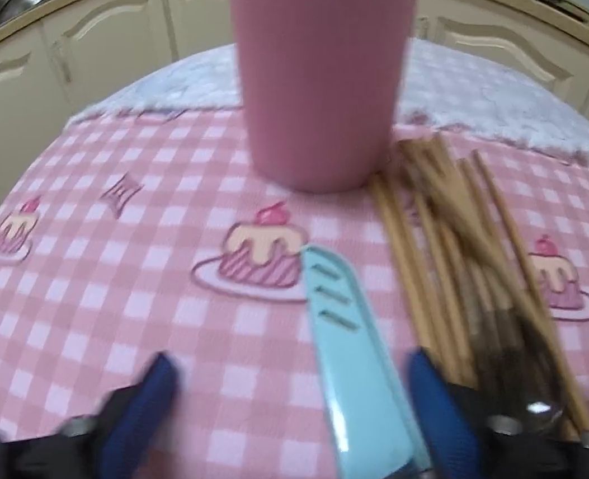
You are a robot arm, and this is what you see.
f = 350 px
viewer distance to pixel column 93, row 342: 0.119 meters
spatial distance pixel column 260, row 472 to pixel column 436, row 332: 0.081 meters
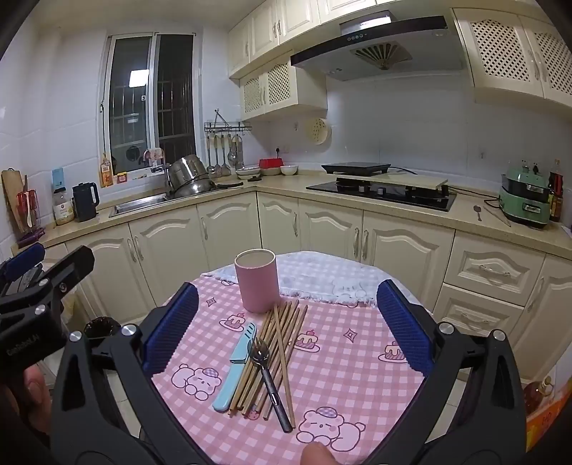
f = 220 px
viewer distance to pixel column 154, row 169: 1.400 meters
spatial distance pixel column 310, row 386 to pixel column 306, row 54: 1.336 meters
